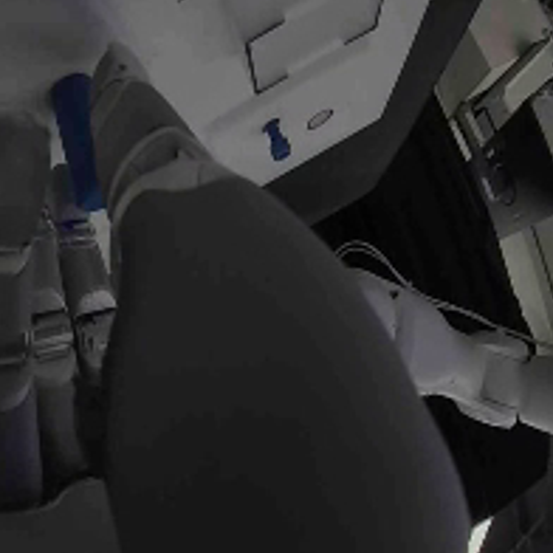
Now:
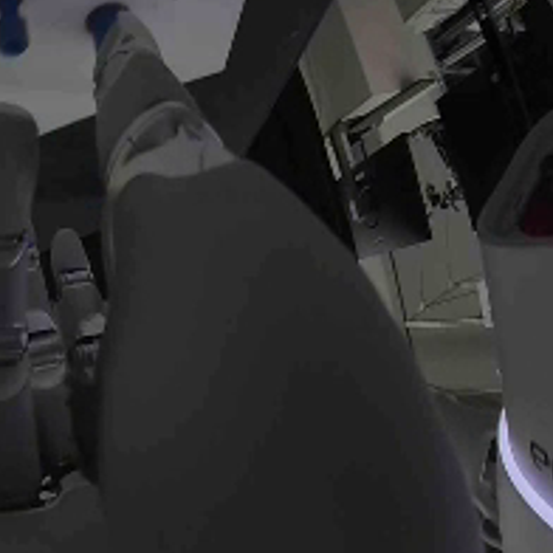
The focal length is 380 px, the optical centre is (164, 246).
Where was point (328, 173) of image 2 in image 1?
[459, 156]
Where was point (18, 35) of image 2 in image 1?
[284, 145]
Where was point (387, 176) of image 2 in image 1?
[518, 147]
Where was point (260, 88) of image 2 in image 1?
[405, 117]
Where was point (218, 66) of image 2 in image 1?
[377, 114]
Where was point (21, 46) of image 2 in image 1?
[286, 151]
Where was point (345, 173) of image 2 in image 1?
[475, 153]
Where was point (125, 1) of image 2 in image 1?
[331, 101]
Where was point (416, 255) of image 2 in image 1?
out of view
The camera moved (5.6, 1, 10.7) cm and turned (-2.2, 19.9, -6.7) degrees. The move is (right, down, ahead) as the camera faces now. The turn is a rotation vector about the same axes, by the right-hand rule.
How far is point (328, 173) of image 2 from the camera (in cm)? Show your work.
Same point in image 1: (459, 156)
Lens distortion: too large to triangulate
Depth ≈ 130.2 cm
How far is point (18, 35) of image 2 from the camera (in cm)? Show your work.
Same point in image 1: (284, 145)
Lens distortion: too large to triangulate
Depth ≈ 13.2 cm
